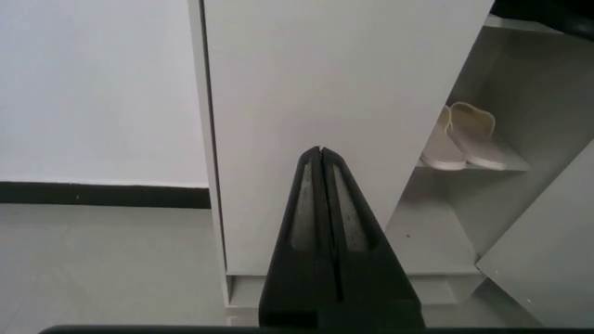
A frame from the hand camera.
What is the depth value of the spot at (462, 263) in millimetres?
614

Does the gap between the lens and the spot at (358, 102) exceed 760 mm?
Nope

Between the spot at (256, 67) and the spot at (533, 58), how much farther out is the latter in millimetres?
230

the depth at the spot at (358, 50) in millimetres?
279

So how far away from us is the spot at (265, 258) in this picture in millimetres?
495

How far apart are the spot at (547, 108) and the spot at (533, 58) in real space, point to point in millimetres?
96

What is the direct line distance between the spot at (256, 67) and the spot at (358, 102) in millimetres?
111

camera to the spot at (547, 108) distance pls
Use millimetres.
477

